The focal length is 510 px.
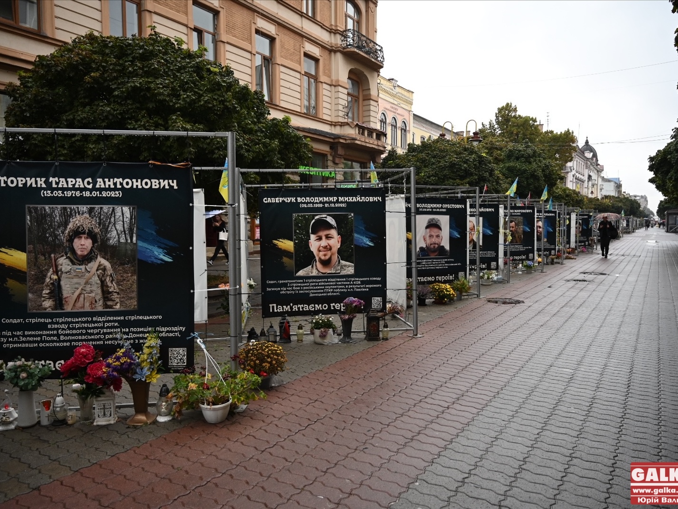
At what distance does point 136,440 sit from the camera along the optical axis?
5428 mm

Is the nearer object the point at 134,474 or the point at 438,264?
the point at 134,474

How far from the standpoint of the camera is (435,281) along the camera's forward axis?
14167 millimetres

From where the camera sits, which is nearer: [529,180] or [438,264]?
[438,264]

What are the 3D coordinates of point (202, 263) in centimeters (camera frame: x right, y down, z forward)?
(-215, 14, 798)

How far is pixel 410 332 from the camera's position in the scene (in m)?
11.0

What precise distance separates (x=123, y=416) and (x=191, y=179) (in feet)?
9.77

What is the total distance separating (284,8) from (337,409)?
2405 centimetres

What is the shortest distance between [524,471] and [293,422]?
2557mm

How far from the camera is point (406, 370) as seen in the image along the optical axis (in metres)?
8.14

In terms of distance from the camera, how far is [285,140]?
15.9 meters

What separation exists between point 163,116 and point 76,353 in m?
8.19

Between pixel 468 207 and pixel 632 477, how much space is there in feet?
34.6

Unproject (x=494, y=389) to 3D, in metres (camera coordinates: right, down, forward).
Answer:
(2.18, 1.89, 7.21)

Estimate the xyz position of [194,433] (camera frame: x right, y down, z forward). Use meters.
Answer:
(-1.61, 1.99, 5.61)

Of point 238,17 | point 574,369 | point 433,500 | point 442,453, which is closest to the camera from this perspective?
point 433,500

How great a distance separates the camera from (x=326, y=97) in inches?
1124

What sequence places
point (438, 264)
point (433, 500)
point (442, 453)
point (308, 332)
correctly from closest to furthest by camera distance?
1. point (433, 500)
2. point (442, 453)
3. point (308, 332)
4. point (438, 264)

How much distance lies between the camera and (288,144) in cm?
1606

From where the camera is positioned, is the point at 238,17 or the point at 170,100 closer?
the point at 170,100

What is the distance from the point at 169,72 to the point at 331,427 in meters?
10.0

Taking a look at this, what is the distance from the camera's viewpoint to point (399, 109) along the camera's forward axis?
43.0 metres

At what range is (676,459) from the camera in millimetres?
5066
